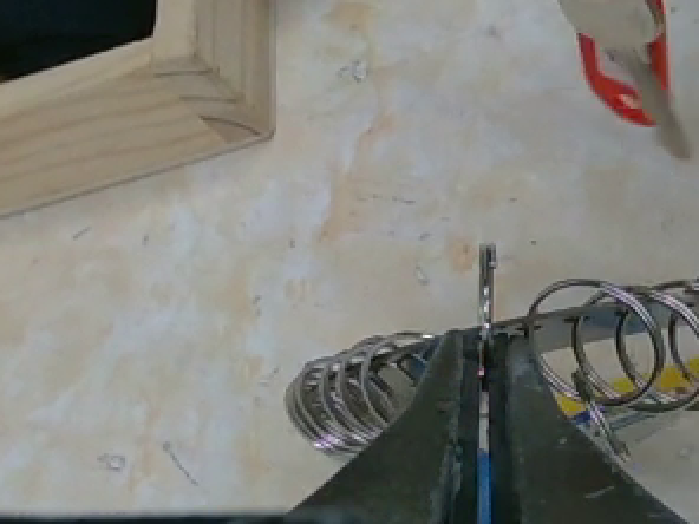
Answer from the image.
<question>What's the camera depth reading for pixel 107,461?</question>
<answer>31.0 centimetres</answer>
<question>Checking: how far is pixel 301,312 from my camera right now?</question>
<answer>30.0 centimetres</answer>
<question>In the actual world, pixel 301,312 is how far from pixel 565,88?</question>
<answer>11.1 centimetres</answer>
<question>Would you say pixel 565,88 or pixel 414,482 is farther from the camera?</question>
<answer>Pixel 565,88</answer>
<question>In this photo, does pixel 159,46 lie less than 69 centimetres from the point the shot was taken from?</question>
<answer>Yes</answer>
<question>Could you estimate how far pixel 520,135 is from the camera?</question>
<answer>28.9 centimetres</answer>
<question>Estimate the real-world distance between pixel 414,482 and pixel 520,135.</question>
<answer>21.5 centimetres</answer>
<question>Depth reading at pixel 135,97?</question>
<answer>30.9 centimetres</answer>
